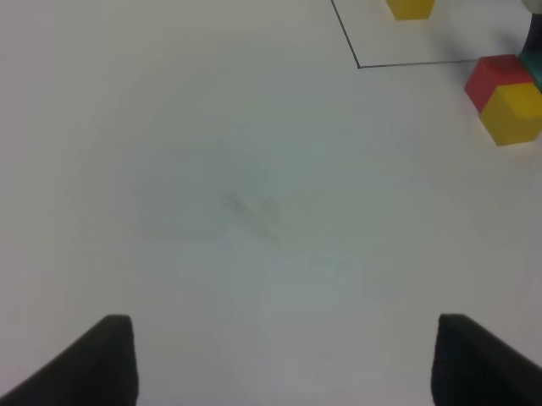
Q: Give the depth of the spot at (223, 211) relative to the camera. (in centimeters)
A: Depth: 38 cm.
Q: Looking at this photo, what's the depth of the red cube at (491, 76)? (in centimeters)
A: The depth is 44 cm.
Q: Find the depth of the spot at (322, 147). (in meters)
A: Somewhere near 0.42 m.
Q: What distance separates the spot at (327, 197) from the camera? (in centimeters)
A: Estimated at 39 cm.
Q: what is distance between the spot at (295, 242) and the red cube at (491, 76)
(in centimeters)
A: I get 23 cm.
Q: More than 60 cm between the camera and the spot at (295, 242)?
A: Nope.
